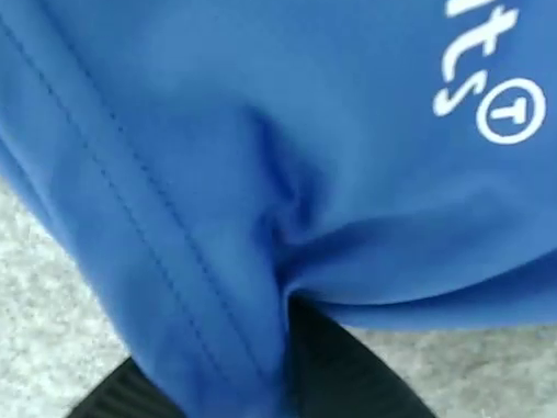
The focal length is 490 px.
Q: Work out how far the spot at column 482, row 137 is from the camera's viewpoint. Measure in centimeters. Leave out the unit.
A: 10.1
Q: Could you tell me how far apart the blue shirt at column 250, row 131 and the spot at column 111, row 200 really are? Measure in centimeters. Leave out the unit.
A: 2.8
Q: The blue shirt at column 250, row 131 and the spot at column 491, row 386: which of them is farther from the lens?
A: spot at column 491, row 386
